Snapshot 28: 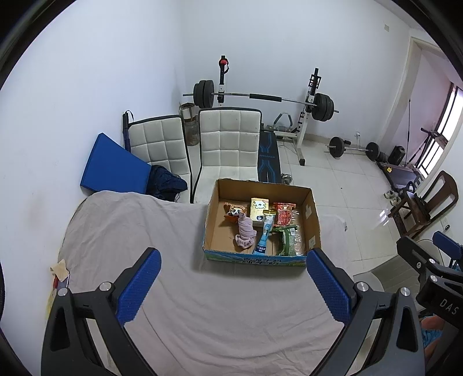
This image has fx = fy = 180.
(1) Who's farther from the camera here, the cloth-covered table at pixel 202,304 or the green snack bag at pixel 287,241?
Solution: the green snack bag
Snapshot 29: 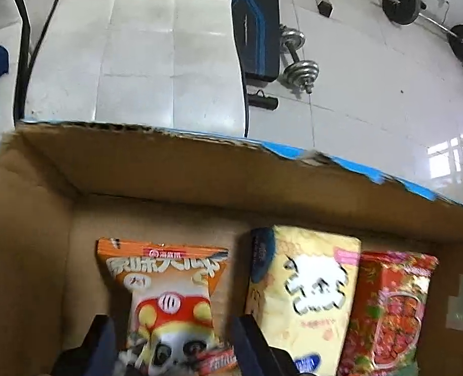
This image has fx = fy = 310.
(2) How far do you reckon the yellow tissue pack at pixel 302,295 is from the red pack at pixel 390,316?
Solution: 9.5 cm
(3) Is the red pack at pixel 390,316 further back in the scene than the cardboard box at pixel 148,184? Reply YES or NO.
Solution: YES
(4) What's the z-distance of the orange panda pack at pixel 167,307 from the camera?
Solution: 15.1 cm
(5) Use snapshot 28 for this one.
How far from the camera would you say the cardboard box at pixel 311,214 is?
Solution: 52.8 cm
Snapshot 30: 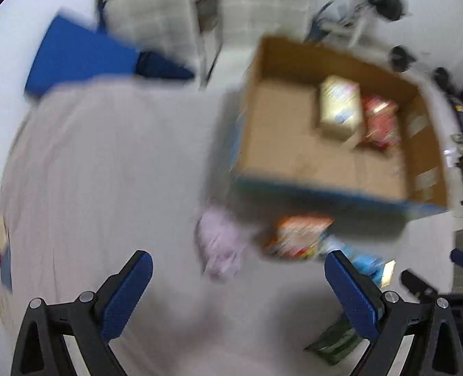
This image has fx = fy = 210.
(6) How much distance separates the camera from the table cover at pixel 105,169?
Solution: 31.4 cm
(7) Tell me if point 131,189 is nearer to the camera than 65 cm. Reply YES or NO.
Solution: YES
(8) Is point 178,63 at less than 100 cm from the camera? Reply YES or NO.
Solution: YES
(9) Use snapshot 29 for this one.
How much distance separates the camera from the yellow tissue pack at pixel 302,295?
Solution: 16.8 cm
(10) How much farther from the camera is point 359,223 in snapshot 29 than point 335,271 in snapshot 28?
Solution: 12.5 cm
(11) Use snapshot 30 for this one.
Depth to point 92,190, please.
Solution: 30.3 cm
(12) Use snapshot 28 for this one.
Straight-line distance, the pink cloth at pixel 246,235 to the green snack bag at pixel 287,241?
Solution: 12.3 cm
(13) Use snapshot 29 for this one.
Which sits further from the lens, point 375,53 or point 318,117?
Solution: point 375,53
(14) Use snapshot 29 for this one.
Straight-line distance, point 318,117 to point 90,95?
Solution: 84.2 cm
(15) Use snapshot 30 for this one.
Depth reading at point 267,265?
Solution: 26.9 cm
